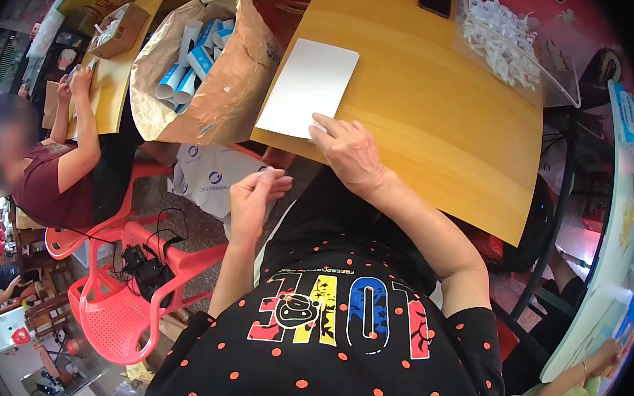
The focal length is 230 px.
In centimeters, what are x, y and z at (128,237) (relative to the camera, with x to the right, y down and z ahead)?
(-80.6, 16.4, 74.9)

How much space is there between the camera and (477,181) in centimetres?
36.4

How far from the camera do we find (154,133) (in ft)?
1.225

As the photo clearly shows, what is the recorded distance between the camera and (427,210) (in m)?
0.311

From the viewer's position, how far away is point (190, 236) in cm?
104.2

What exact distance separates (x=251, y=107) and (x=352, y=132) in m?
0.283

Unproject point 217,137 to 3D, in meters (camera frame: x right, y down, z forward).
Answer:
(-0.213, -0.133, 0.461)

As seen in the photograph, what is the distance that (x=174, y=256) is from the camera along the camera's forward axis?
2.325ft

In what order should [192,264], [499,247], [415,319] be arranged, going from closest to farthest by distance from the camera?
1. [415,319]
2. [499,247]
3. [192,264]

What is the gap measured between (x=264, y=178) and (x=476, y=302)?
351 mm

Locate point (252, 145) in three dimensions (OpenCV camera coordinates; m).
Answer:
(-0.189, -0.156, 0.656)

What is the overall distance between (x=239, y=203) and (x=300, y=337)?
0.215 metres

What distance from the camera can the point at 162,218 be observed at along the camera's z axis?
41.57 inches

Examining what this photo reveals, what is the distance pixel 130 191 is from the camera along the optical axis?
77.7 cm

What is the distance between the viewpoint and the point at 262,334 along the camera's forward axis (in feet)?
0.674

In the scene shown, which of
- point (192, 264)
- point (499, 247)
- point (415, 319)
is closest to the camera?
point (415, 319)

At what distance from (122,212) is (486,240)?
1253 mm

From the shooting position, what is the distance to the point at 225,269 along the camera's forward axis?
0.343m

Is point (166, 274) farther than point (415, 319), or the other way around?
point (166, 274)

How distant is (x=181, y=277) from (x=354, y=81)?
779 millimetres

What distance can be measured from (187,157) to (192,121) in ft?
1.718
